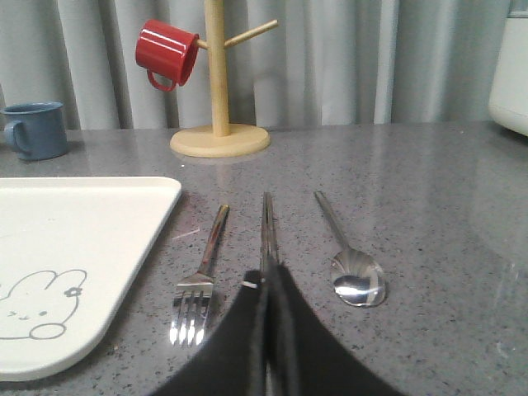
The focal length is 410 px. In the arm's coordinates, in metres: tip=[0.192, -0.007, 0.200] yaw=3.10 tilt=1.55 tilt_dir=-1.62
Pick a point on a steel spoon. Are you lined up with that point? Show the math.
Steel spoon: at (351, 264)
Going straight down, the gripper lands: below the picture
Error right in the picture ≈ 0.055 m
Error up in the picture ≈ 0.154 m
Picture right, in the arm's axes = (cos(yaw), sin(yaw)) = (cos(3.10), sin(3.10)) = (-0.999, 0.042)
Picture up, in the arm's axes = (-sin(yaw), cos(yaw)) = (-0.042, -0.999)
Move = error right × picture right + error up × picture up = 0.055 × (-0.999, 0.042) + 0.154 × (-0.042, -0.999) = (-0.061, -0.152) m
New position = tip + move = (0.192, -0.007) + (-0.061, -0.152) = (0.131, -0.159) m
Length of the move = √((-0.061)² + (-0.152)²) = 0.164 m
Lined up (within 0.02 m)? 0.164 ≥ 0.02, so no
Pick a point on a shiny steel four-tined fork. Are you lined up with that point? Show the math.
Shiny steel four-tined fork: at (202, 277)
Going straight down, the gripper lands: below the picture
Error right in the picture ≈ -0.049 m
Error up in the picture ≈ 0.133 m
Picture right, in the arm's axes = (cos(yaw), sin(yaw)) = (cos(3.10), sin(3.10)) = (-0.999, 0.042)
Picture up, in the arm's axes = (-sin(yaw), cos(yaw)) = (-0.042, -0.999)
Move = error right × picture right + error up × picture up = -0.049 × (-0.999, 0.042) + 0.133 × (-0.042, -0.999) = (0.043, -0.135) m
New position = tip + move = (0.192, -0.007) + (0.043, -0.135) = (0.235, -0.142) m
Length of the move = √(0.043² + (-0.135)²) = 0.142 m
Lined up (within 0.02 m)? 0.142 ≥ 0.02, so no
